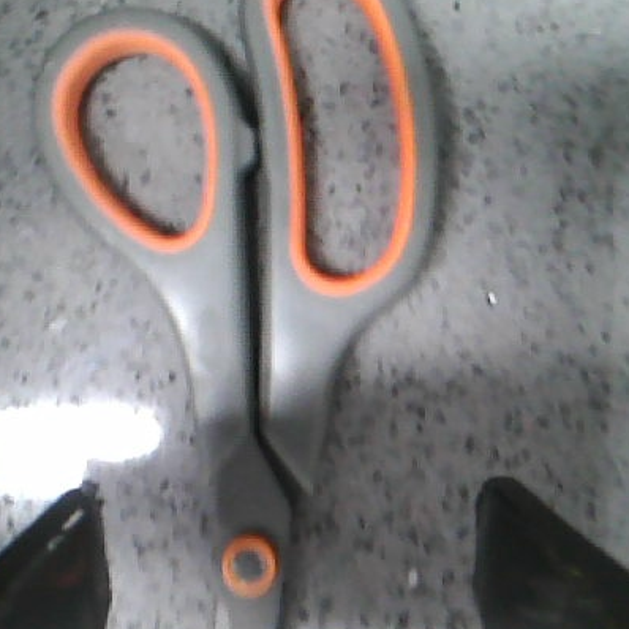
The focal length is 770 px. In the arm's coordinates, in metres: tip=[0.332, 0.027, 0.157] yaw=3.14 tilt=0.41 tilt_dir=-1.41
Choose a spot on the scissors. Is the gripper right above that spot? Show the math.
Scissors: at (264, 367)
Going straight down, the gripper lands at: (306, 494)
Gap right in the picture: about -0.007 m
Gap up in the picture: about 0.026 m
Picture right, in the arm's axes = (cos(yaw), sin(yaw)) = (cos(3.14), sin(3.14)) = (-1.000, 0.002)
Picture up, in the arm's axes = (-sin(yaw), cos(yaw)) = (-0.002, -1.000)
Move = gap right * picture right + gap up * picture up = -0.007 * (-1.000, 0.002) + 0.026 * (-0.002, -1.000) = (0.007, -0.026) m
Goal = tip + move = (0.332, 0.027) + (0.007, -0.026) = (0.339, 0.001) m
Distance to move = sqrt(0.007^2 + (-0.026)^2) = 0.027 m
Lined up (within 0.02 m)? 0.027 >= 0.02, so no
